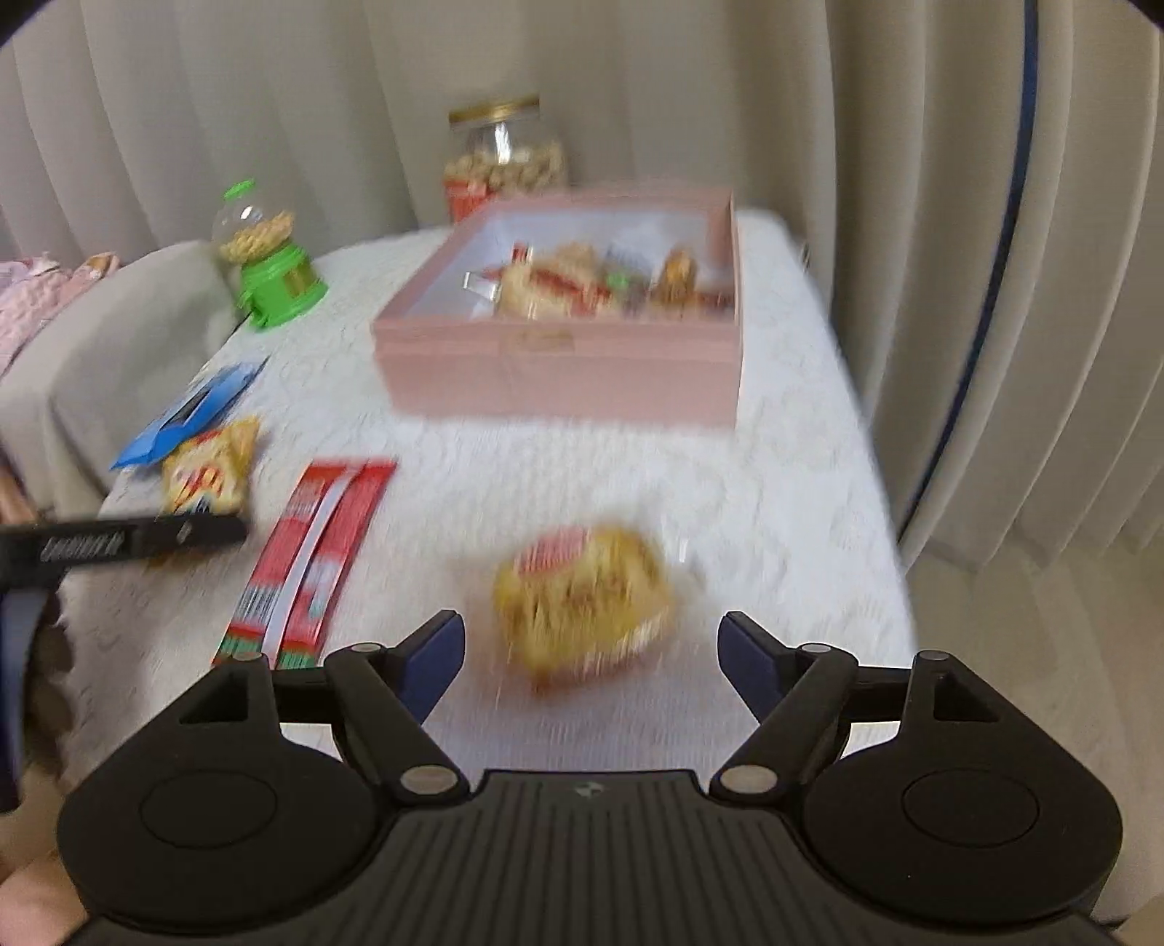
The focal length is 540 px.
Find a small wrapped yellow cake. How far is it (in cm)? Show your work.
Pixel: (583, 605)
Endpoints: (500, 629), (666, 573)
Size in the image = √((666 - 500)² + (629 - 573)²) = 175 px
True size ≈ 6.6 cm
Distance = focal length × true size / size in the image = 540 × 6.6 / 175 = 20.4 cm
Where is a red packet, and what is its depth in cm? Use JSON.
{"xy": [313, 554], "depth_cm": 25.6}
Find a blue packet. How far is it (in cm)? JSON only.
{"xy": [190, 415], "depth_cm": 35.1}
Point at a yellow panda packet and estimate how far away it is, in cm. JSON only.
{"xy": [212, 474], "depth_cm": 28.3}
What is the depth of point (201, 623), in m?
0.239
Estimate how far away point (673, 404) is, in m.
0.279
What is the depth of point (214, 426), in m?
0.365
